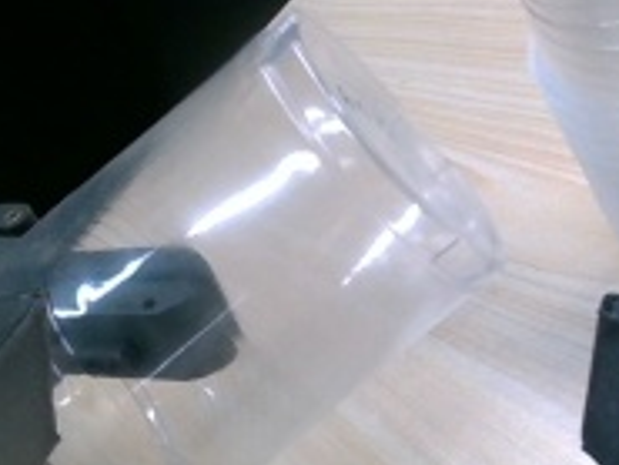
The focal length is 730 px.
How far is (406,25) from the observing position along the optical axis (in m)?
0.426

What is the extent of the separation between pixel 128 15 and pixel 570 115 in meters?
0.858

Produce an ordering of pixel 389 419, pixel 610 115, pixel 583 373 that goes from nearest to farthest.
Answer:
pixel 610 115, pixel 583 373, pixel 389 419

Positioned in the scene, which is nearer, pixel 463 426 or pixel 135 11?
pixel 463 426

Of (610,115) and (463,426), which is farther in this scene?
(463,426)

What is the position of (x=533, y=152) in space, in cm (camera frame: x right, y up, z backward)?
(8.8, 3.1, -29.7)

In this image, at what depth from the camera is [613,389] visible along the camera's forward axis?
9.5 centimetres

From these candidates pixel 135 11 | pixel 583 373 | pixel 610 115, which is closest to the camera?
pixel 610 115

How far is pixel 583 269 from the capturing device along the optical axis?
0.806 ft

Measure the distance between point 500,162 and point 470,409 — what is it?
0.369 ft

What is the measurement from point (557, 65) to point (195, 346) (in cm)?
9.7

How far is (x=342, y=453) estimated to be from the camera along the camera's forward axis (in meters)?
0.253

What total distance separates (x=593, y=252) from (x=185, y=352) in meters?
0.156

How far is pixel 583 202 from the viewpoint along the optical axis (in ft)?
0.869

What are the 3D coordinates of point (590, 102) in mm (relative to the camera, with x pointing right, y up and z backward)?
(58, 27, -159)

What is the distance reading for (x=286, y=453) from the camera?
0.878 feet

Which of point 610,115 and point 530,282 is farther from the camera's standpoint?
point 530,282

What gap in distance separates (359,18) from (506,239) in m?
0.240

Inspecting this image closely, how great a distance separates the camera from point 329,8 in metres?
0.504

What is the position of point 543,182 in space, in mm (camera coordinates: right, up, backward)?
(87, 18, -283)

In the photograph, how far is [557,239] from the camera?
0.856 ft

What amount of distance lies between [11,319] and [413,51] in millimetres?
347

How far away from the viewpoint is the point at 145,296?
0.480ft
